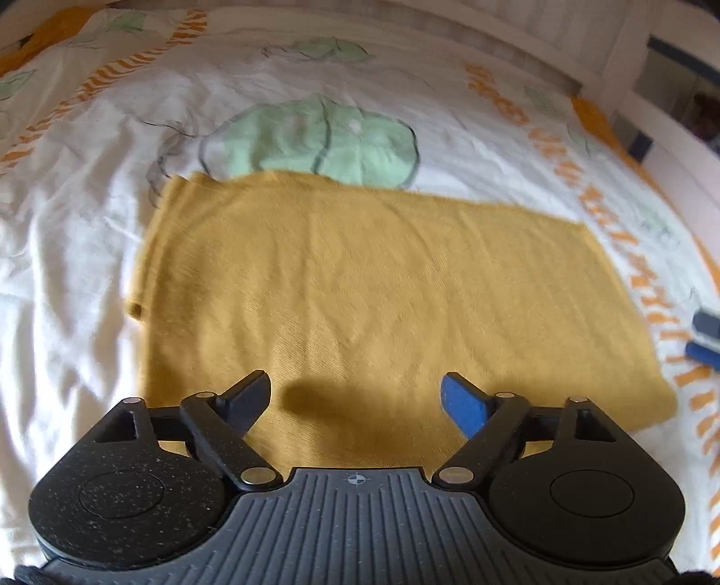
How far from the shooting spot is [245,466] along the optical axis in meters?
0.063

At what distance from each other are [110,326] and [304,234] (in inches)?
5.55

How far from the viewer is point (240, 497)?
2.10 inches

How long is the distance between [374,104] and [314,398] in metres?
0.433

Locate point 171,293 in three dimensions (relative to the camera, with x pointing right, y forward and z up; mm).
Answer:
(-104, 170, 4)

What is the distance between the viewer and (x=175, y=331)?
6.38 inches

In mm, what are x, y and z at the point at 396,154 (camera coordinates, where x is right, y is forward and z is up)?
(42, 324, 152)

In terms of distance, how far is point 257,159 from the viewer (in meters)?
0.293

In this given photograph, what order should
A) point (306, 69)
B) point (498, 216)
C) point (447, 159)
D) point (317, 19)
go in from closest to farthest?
point (498, 216) < point (447, 159) < point (306, 69) < point (317, 19)

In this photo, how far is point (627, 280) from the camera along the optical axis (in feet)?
0.989

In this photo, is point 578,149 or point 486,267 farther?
point 578,149

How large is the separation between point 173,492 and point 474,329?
188mm

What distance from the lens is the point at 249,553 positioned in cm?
3.9

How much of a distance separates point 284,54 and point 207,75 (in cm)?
22.5

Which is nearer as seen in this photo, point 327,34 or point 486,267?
point 486,267

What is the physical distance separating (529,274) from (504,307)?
0.050 metres

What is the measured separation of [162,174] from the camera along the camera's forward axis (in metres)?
0.252

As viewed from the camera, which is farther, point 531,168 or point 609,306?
point 531,168

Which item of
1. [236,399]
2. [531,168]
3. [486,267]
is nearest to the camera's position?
[236,399]

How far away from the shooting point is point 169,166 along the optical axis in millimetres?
262

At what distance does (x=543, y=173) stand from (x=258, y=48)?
25.66 inches

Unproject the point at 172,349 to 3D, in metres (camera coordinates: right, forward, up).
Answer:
(-0.096, 0.156, -0.026)

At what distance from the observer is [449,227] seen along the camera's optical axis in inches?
10.14
